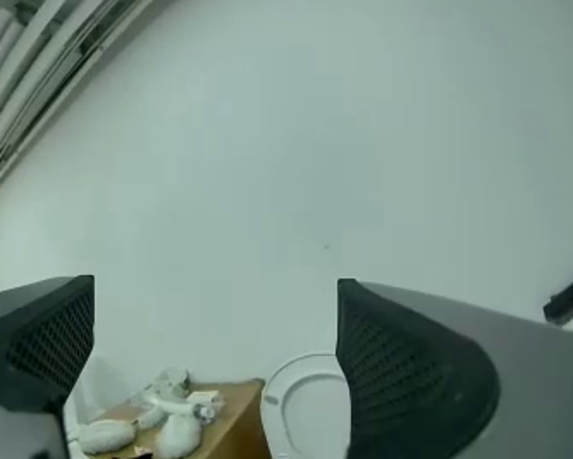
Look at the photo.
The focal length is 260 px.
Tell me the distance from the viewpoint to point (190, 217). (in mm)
About 1015 mm from the camera.
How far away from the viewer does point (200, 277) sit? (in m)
1.018 m or so.
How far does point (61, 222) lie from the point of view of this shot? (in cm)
Approximately 127.7 cm.
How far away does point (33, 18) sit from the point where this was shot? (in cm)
60.2 cm, roughly.
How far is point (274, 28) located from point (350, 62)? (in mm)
Straight line: 356 mm.
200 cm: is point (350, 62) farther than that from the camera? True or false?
false
